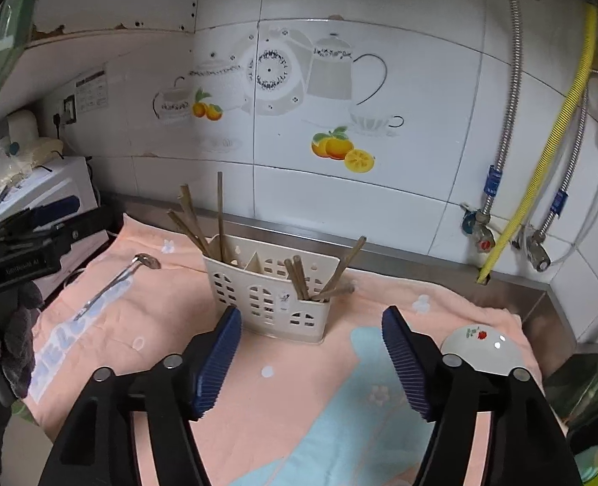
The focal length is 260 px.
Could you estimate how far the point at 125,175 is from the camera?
535 mm

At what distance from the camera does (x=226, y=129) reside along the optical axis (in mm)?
408

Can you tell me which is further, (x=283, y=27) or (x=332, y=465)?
(x=283, y=27)

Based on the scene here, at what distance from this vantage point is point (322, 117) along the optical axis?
356 mm

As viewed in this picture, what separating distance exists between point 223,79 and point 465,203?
445mm

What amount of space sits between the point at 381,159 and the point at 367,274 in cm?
20.2

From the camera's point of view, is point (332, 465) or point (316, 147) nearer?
point (332, 465)

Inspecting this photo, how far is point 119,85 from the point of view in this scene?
396 mm

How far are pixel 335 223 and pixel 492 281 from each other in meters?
0.324

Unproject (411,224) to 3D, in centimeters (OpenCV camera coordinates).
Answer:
(18.9, -3.1, 41.1)

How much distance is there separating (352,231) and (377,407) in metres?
0.297

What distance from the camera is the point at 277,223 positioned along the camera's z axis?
48.6 cm

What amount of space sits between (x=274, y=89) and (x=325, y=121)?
9.4 cm

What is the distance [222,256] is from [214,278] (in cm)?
4.0

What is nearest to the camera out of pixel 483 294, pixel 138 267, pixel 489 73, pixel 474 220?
pixel 489 73

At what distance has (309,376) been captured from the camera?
0.360 m

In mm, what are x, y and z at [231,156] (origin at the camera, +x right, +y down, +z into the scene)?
(-120, -153, 434)

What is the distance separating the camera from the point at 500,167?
27.4 cm

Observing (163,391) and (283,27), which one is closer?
(163,391)

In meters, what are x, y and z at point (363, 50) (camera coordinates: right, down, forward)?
(0.086, -0.267, 0.282)

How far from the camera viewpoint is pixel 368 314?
1.513 feet

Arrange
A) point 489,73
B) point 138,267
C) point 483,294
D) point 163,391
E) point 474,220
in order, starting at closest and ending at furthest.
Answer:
point 163,391
point 489,73
point 474,220
point 483,294
point 138,267

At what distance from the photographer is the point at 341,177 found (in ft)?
1.326
